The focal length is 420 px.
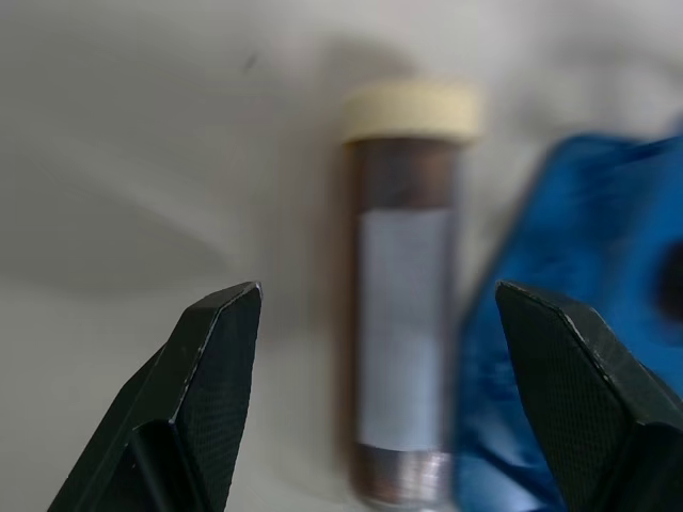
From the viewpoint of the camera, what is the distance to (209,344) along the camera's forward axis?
0.070 metres

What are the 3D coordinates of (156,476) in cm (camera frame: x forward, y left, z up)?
(6.0, 2.7, -3.2)

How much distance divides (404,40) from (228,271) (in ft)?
0.283

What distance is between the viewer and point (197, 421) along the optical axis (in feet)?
0.211

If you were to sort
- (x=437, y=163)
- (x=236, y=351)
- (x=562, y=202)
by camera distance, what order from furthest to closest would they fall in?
(x=562, y=202), (x=437, y=163), (x=236, y=351)

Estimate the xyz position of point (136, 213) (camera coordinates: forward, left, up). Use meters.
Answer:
(0.106, 0.053, 0.011)

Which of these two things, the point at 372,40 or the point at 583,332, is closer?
the point at 583,332

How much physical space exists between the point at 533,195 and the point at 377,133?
0.203 ft

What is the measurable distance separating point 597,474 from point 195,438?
6.2cm

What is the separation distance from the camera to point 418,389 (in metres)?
0.108

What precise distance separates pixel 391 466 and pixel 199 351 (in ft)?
0.225

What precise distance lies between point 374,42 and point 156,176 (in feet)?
0.238

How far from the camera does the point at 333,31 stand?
0.118 metres

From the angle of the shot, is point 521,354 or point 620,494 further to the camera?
point 521,354

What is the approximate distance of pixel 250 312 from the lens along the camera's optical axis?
9.7cm

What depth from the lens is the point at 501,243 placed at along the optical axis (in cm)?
13.8

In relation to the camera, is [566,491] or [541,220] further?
[541,220]

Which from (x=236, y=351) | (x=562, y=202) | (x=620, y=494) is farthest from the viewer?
(x=562, y=202)

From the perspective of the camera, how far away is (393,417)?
108 millimetres

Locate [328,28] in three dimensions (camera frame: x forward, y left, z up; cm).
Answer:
(11.8, 0.4, 6.5)

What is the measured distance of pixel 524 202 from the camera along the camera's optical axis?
0.142 metres

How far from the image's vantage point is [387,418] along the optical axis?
10.9 centimetres
